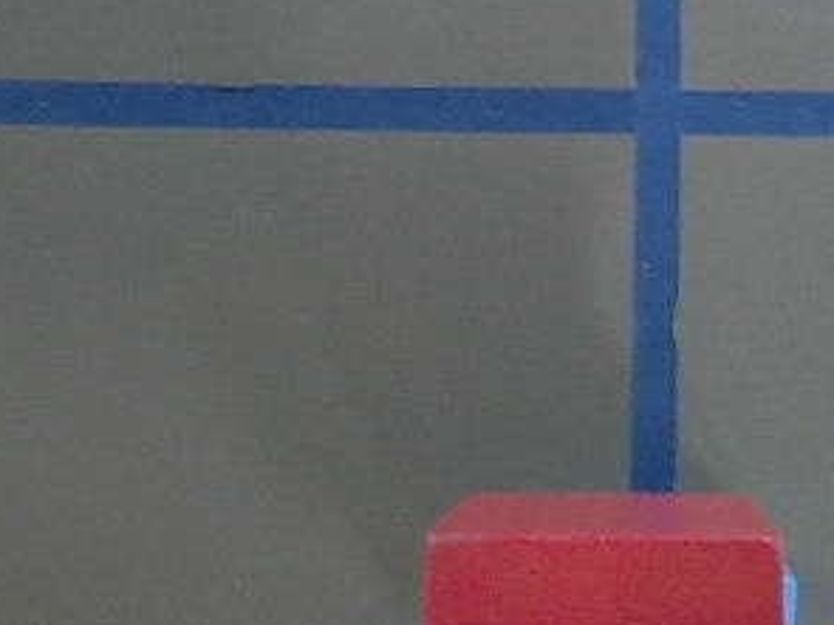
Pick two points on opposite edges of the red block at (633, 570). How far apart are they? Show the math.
Actual size ≈ 5.0 cm
Edges: (426, 595), (785, 553)
Apparent size = √((785 - 426)² + (595 - 553)²) = 361 px
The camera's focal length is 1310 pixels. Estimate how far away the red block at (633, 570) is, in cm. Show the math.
Distance from the camera = focal length × actual size / apparent size = 1310 × 5.0 / 361 = 18.1 cm
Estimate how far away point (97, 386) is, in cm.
28.7
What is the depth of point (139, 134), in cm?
29.2
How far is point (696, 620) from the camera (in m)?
0.181
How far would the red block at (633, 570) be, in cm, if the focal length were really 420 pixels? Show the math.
Distance from the camera = focal length × actual size / apparent size = 420 × 5.0 / 361 = 5.8 cm
